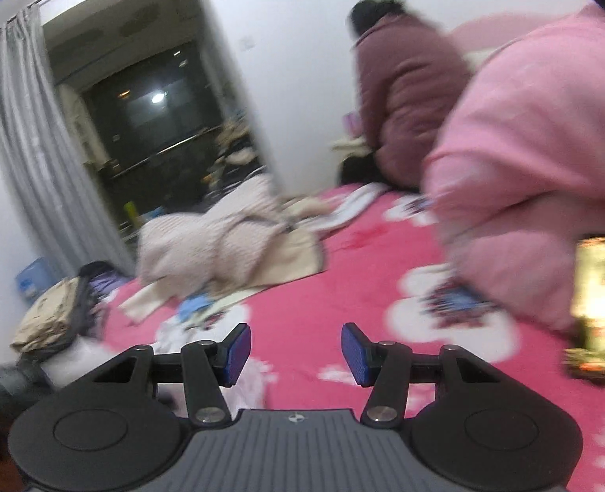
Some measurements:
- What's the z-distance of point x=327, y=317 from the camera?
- 0.45 metres
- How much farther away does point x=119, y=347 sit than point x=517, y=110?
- 0.35 metres
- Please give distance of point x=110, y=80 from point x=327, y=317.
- 3.79 metres
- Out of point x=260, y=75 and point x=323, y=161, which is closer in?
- point x=260, y=75
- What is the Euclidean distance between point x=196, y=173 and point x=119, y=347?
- 2.96 metres
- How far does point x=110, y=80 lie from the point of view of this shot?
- 2.56 metres
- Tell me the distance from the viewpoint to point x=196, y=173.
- 3.21 metres
